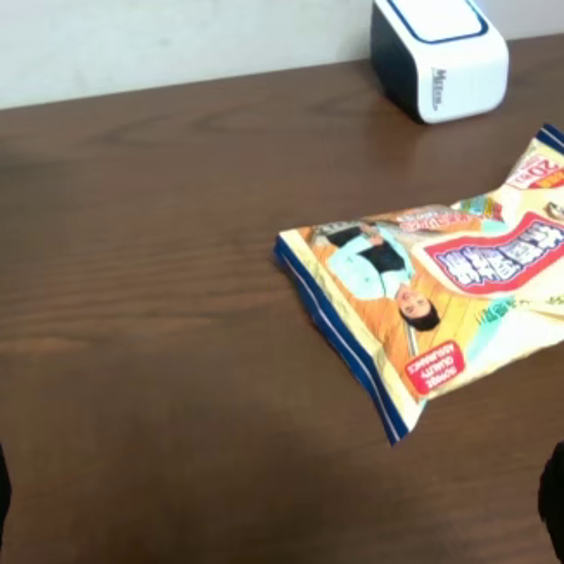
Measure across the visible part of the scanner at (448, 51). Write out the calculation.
Real size ≈ 12.3 cm
Endpoints: (371, 51), (507, 51)
Size in the image = 507 - 371 = 136 px
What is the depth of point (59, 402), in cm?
28.9
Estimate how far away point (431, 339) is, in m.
0.286
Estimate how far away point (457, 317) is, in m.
0.290
